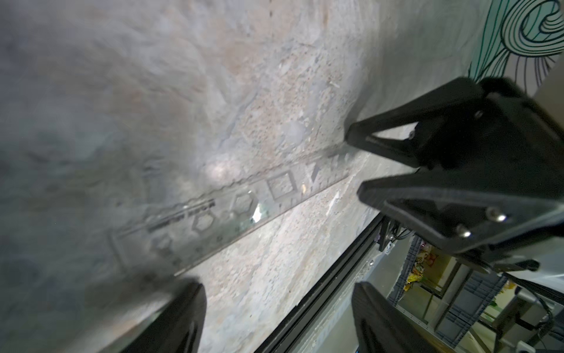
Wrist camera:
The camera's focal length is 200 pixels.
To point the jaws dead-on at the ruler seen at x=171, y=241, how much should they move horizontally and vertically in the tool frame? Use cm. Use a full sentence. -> Relative to where the gripper currently aims, the ruler lies 4.3 centimetres to the left and 3.1 centimetres up.
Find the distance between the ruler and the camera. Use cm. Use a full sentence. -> The ruler appears at a camera distance of 8.0 centimetres.
